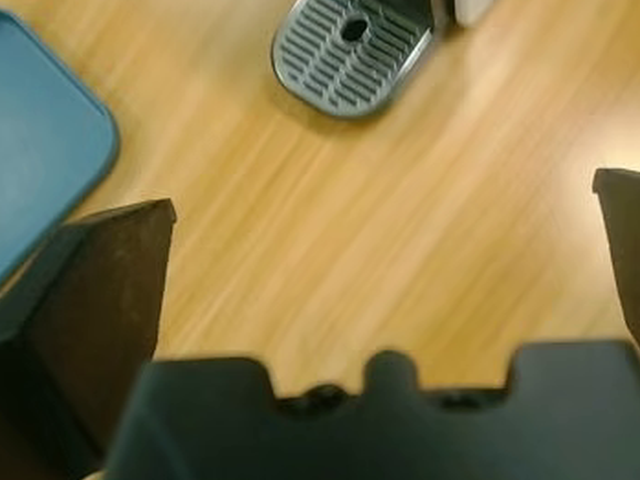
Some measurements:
The spot at pixel [112, 385] lies at roughly 0.098m from the camera.
A straight line from the spot at pixel [457, 136] to the spot at pixel [112, 385] would be 0.270m long.
The spot at pixel [435, 262] lies at roughly 0.316m from the camera.
